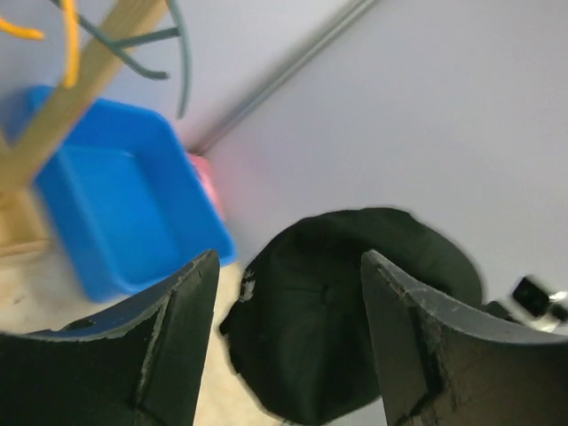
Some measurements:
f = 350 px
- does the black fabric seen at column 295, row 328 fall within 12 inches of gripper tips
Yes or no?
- Yes.
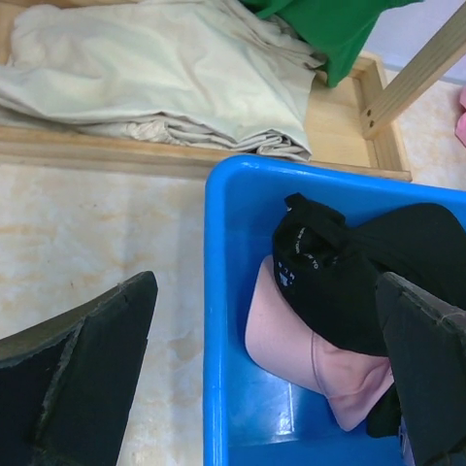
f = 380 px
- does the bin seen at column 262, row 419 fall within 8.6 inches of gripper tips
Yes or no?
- No.
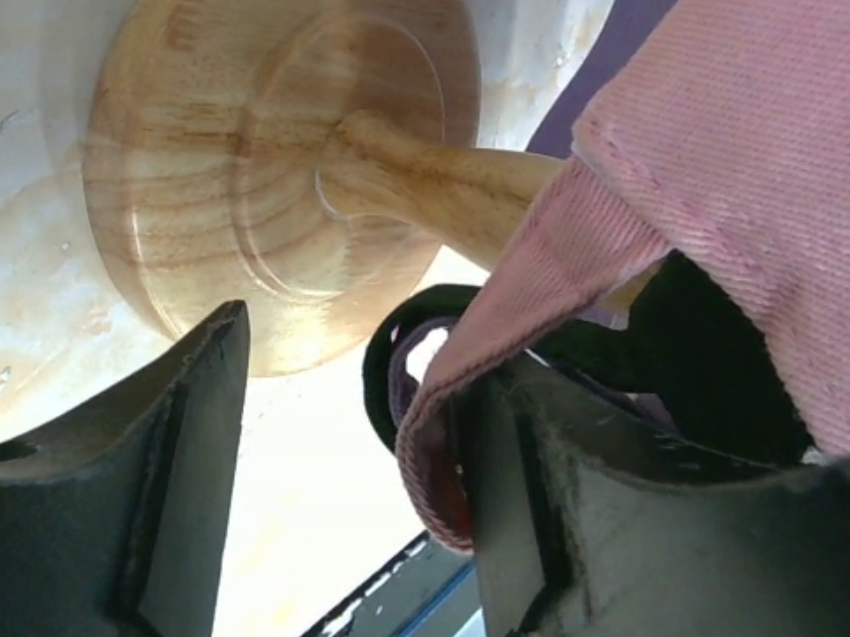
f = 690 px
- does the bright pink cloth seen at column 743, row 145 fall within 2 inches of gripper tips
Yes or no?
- No.
